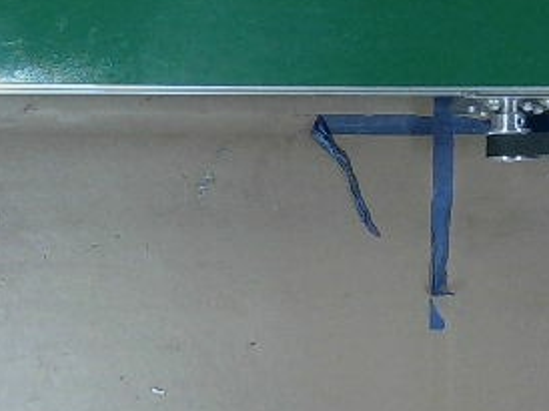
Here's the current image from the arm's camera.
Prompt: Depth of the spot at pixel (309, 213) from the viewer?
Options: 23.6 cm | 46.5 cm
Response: 46.5 cm

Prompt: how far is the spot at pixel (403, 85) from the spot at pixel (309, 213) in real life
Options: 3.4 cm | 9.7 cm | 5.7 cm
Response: 9.7 cm

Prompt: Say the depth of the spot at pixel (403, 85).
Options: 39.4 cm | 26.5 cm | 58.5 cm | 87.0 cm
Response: 39.4 cm

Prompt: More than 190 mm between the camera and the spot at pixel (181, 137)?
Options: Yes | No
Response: Yes

